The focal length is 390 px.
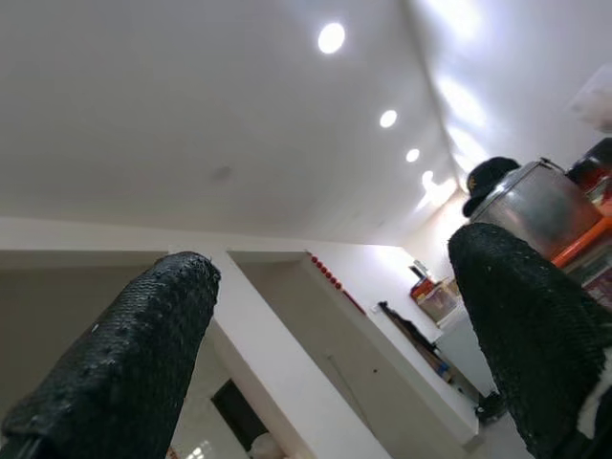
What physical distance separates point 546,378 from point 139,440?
0.227ft

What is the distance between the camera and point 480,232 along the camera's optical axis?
0.09 meters

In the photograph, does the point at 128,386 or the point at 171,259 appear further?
the point at 171,259

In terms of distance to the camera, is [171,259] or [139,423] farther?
[171,259]

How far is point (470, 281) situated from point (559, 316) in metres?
0.03

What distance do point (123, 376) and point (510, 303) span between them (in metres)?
0.07

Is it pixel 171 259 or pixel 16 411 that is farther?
pixel 171 259

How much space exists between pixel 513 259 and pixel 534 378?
0.87 inches

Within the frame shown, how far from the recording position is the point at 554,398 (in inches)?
2.57

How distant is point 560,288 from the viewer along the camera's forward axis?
0.218 ft

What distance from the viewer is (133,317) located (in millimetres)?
68

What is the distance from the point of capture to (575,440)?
0.201 ft

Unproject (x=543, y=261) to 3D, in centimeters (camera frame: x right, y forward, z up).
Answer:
(4.5, 7.5, -0.7)

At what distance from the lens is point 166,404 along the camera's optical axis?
7.0cm

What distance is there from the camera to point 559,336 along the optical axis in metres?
0.06

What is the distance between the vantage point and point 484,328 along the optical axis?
8.4cm

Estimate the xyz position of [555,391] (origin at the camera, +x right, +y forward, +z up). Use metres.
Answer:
(0.041, 0.065, -0.028)

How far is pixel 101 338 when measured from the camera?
64 mm

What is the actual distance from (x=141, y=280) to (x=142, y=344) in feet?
0.07

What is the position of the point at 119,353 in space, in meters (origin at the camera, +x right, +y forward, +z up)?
(-0.030, 0.062, -0.020)
